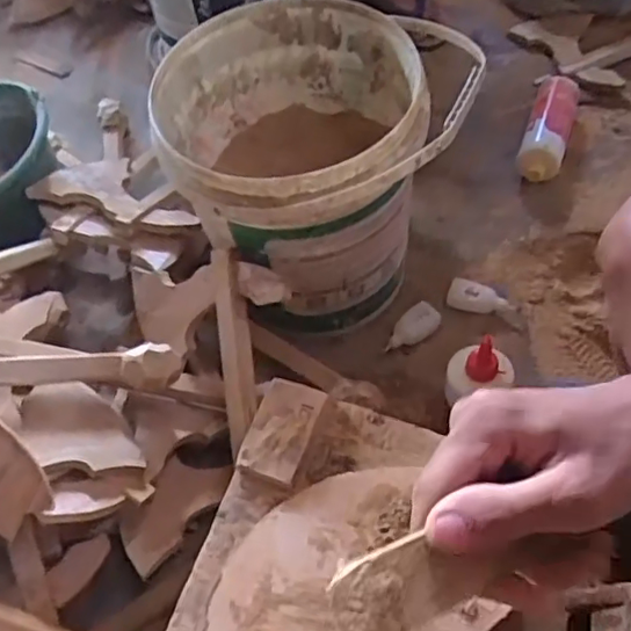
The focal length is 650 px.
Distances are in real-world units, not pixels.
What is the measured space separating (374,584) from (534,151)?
832mm

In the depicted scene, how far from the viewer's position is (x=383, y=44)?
73.1 centimetres

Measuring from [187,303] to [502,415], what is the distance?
541mm

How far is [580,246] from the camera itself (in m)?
0.921

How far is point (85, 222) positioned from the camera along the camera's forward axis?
0.855 meters

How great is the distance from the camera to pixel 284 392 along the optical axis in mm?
615

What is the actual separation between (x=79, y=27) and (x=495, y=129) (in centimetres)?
87.6

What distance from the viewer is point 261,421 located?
1.984 ft

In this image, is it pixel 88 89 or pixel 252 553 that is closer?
pixel 252 553

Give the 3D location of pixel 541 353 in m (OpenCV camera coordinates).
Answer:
(0.289, 0.048, 0.830)

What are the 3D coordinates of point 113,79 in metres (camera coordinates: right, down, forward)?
(-0.378, -0.442, 1.200)

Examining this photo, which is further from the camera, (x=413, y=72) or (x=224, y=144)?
(x=224, y=144)

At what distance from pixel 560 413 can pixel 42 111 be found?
83.3 cm

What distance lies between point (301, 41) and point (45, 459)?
554 millimetres

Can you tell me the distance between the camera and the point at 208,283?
744mm

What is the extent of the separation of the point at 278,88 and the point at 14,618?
2.156ft

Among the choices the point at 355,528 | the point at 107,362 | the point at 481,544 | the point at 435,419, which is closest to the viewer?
the point at 481,544

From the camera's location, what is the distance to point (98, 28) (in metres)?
1.328

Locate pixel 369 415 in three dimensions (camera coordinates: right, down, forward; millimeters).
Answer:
(52, 96, 624)

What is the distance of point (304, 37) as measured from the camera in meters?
0.776

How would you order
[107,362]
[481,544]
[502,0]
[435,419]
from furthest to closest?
[502,0]
[435,419]
[107,362]
[481,544]

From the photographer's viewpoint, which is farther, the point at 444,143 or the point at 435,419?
the point at 435,419

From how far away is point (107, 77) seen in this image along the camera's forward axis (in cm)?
119.6
